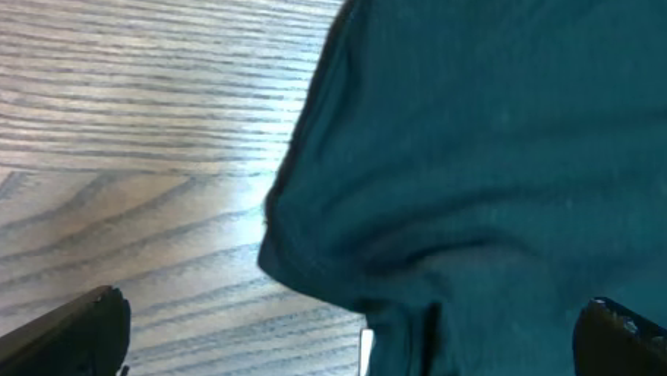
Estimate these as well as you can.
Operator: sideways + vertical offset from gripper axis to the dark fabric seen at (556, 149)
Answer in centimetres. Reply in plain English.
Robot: In the gripper's own frame, pointing the fingers straight at the dark fabric seen at (556, 149) calls for a shift of 10.1 centimetres right and 3.4 centimetres down.
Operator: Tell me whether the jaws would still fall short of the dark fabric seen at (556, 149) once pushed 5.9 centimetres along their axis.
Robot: Yes
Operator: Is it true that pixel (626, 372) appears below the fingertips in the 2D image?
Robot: Yes.
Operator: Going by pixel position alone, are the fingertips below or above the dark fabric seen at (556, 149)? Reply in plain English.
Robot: The fingertips appear below the dark fabric seen at (556, 149) in the 2D image.
